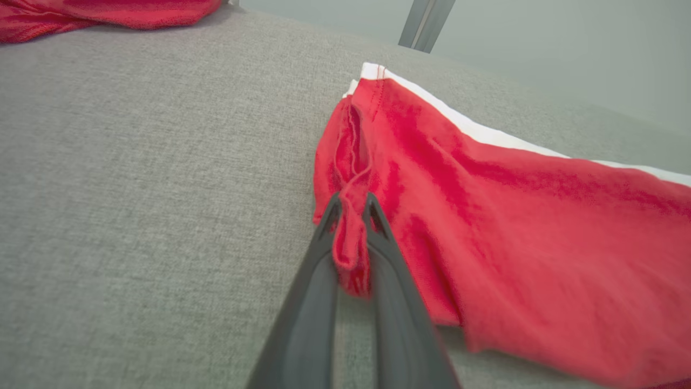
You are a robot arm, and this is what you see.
(1) the camera and the surface at (535, 165) more than 20 cm apart? Answer yes or no.
Solution: no
(2) Is the surface at (239, 153) nearer to the point the photo was taken from than the surface at (218, 33)? Answer yes or no.
Solution: yes
(3) How far off is the surface at (305, 78) from whoever took this picture? Reply in plain English.
Solution: The surface at (305, 78) sits about 19.6 cm away.
